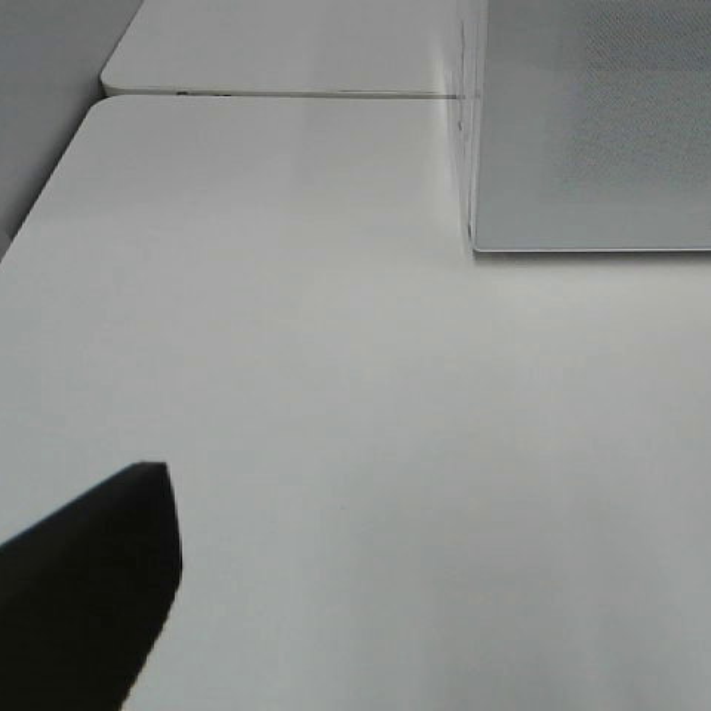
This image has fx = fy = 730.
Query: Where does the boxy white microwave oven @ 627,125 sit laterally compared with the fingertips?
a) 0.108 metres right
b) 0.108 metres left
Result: a
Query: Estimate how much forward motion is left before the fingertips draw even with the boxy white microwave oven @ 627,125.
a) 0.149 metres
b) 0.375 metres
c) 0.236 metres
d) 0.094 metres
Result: b
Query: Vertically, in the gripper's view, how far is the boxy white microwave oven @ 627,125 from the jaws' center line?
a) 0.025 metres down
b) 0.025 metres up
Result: b
